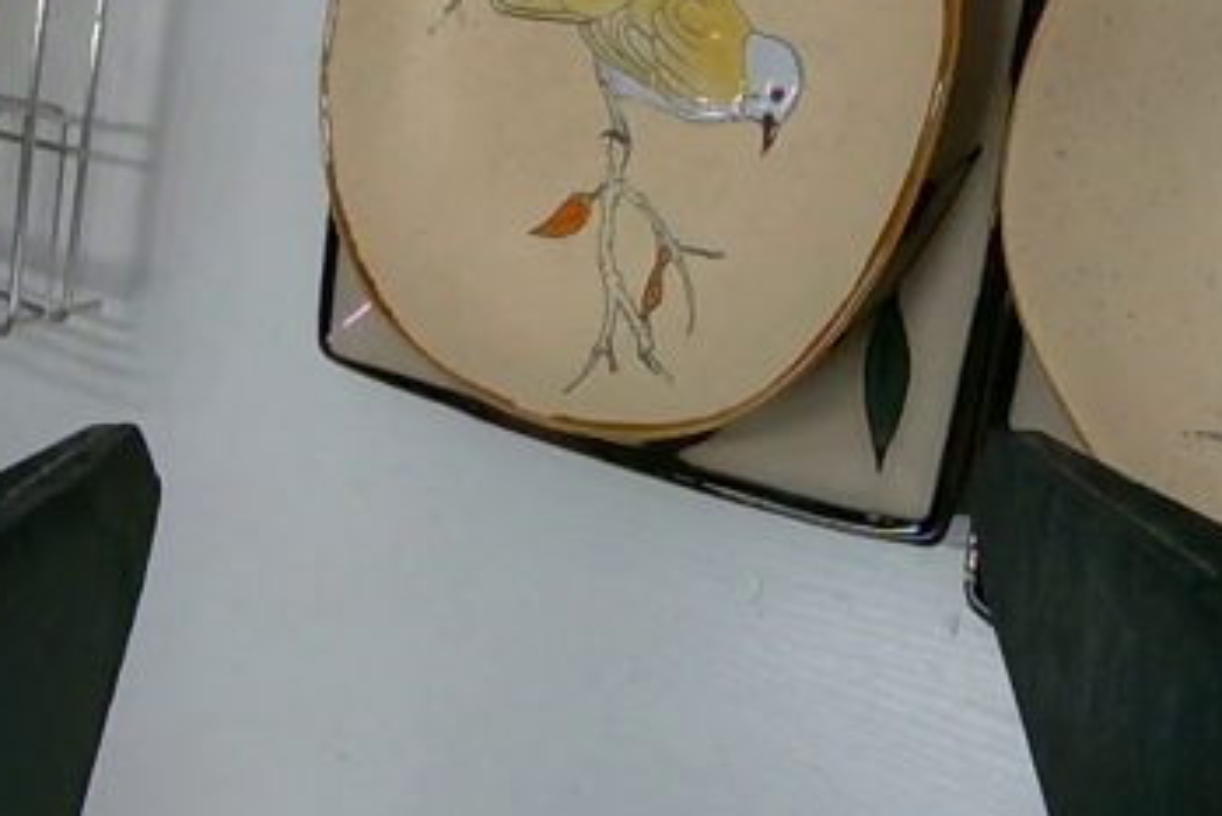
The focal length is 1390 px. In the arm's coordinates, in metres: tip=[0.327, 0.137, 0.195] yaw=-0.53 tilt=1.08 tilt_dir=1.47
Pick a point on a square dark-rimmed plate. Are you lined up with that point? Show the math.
Square dark-rimmed plate: pixel (936, 439)
Where the gripper would land if it went straight down: (1113, 402)
Error right in the image: about -0.033 m
Error up in the image: about -0.008 m
Image right, in the arm's axes = (cos(yaw), sin(yaw)) = (cos(-0.53), sin(-0.53)) = (0.863, -0.506)
Image up, in the arm's axes = (-sin(yaw), cos(yaw)) = (0.506, 0.863)
Move = error right * image right + error up * image up = -0.033 * (0.863, -0.506) + (-0.008) * (0.506, 0.863) = (-0.033, 0.010) m
New position = tip + move = (0.327, 0.137) + (-0.033, 0.010) = (0.294, 0.147) m
Distance to move = sqrt((-0.033)^2 + 0.010^2) = 0.034 m
Lined up (within 0.02 m)? 0.034 >= 0.02, so no
